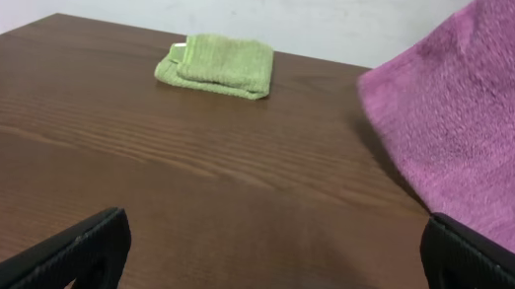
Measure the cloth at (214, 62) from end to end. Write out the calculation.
True span: about 16.0 cm
Endpoints: (168, 54), (271, 73)
Apparent span = sqrt((271 - 168)^2 + (73 - 54)^2) = 105 px
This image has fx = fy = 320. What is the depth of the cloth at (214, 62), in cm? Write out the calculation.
Distance from the camera = focal length * true span / apparent span = 320 * 16.0 / 105 = 48.8 cm
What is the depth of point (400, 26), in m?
0.581
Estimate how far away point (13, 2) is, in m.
0.665
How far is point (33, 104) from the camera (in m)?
0.396
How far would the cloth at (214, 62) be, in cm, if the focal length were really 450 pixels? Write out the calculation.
Distance from the camera = focal length * true span / apparent span = 450 * 16.0 / 105 = 68.6 cm
